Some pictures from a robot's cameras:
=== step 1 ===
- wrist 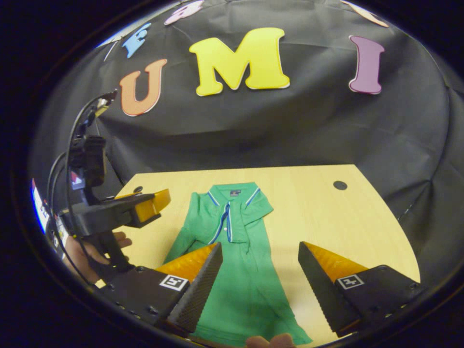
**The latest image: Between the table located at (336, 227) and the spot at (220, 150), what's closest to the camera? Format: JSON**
{"estimate": "table located at (336, 227)"}

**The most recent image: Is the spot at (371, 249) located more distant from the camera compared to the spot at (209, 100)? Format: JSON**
{"estimate": false}

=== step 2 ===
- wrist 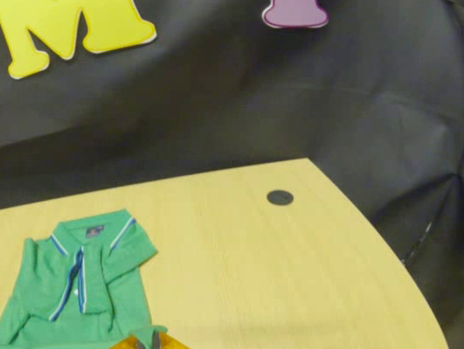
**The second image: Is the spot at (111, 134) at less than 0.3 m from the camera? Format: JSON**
{"estimate": false}

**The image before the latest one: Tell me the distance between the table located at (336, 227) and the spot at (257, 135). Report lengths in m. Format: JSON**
{"estimate_m": 0.445}

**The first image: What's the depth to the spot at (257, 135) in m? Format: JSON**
{"estimate_m": 0.567}

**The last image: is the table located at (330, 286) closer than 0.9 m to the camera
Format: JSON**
{"estimate": true}

